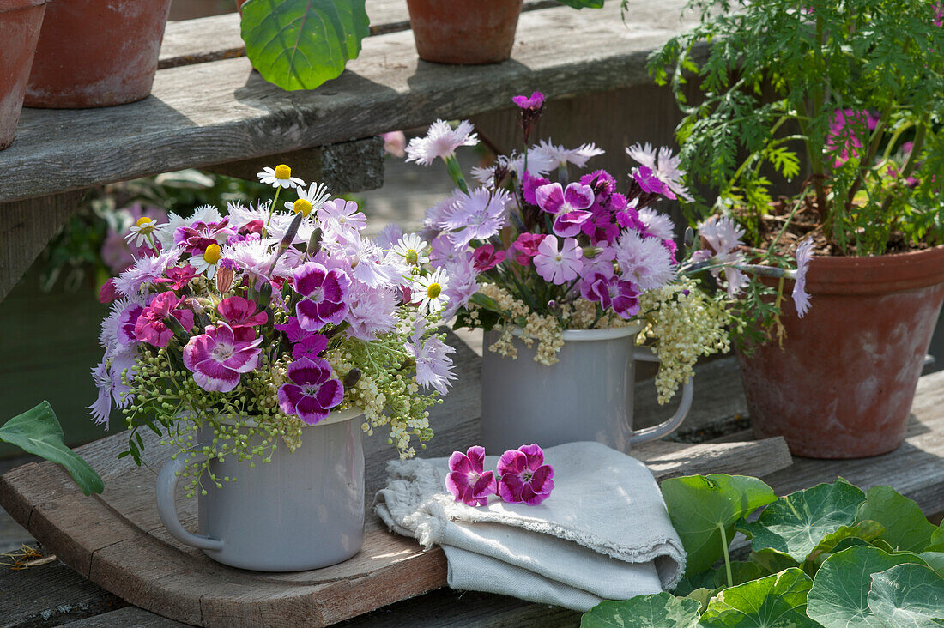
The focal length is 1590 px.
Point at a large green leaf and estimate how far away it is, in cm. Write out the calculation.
Position in the image: (762, 602)
Opposite edges: (701, 616), (809, 589)
Span in the image = √((809 − 701)² + (616 − 589)²) = 111 px
Actual span ≈ 5.3 cm
Depth = focal length × actual span ÷ span in the image = 1590 × 5.3 ÷ 111 = 75.9 cm
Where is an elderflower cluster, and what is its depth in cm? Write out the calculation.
Position in the image: (681, 330)
Opposite edges: (668, 401), (690, 278)
Span in the image = √((690 − 668)² + (401 − 278)²) = 125 px
Actual span ≈ 7.3 cm
Depth = focal length × actual span ÷ span in the image = 1590 × 7.3 ÷ 125 = 92.9 cm
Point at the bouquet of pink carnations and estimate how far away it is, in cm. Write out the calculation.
Position in the image: (272, 327)
Opposite edges: (102, 338), (439, 316)
Span in the image = √((439 − 102)² + (338 − 316)²) = 338 px
Actual span ≈ 16.4 cm
Depth = focal length × actual span ÷ span in the image = 1590 × 16.4 ÷ 338 = 77.1 cm
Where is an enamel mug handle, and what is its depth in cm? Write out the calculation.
Position in the image: (678, 413)
Opposite edges: (650, 349), (663, 435)
Span in the image = √((663 − 650)² + (435 − 349)²) = 87 px
Actual span ≈ 5.2 cm
Depth = focal length × actual span ÷ span in the image = 1590 × 5.2 ÷ 87 = 95.0 cm
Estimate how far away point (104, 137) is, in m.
0.879
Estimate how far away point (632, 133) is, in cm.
122.1
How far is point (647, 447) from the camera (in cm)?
99.2
